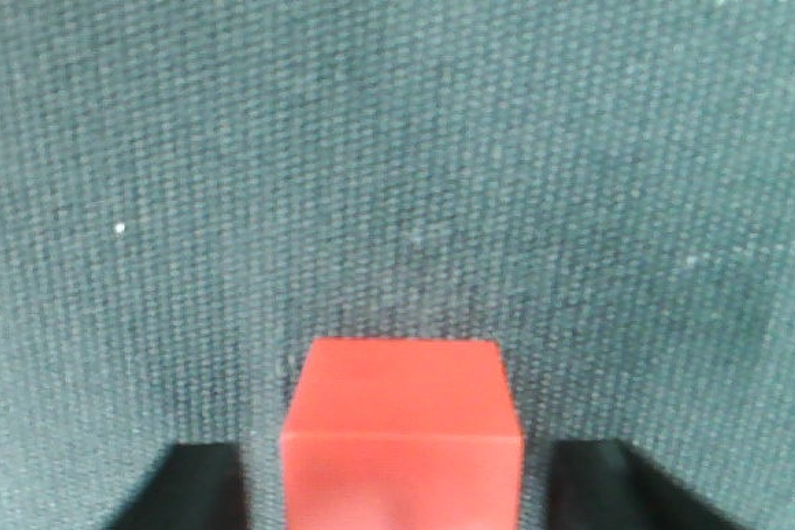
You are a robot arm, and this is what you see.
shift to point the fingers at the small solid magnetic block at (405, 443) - right by 0.2 cm and up by 2.1 cm
